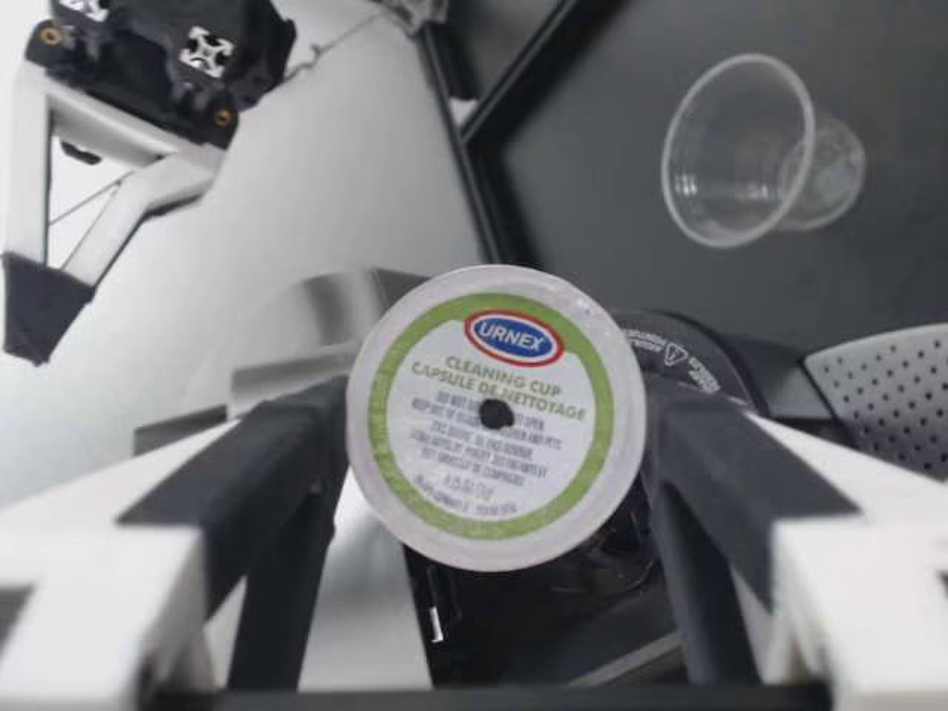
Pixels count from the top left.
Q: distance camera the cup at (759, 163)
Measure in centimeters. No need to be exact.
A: roughly 52 cm
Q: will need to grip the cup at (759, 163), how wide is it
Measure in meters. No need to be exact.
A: roughly 0.10 m
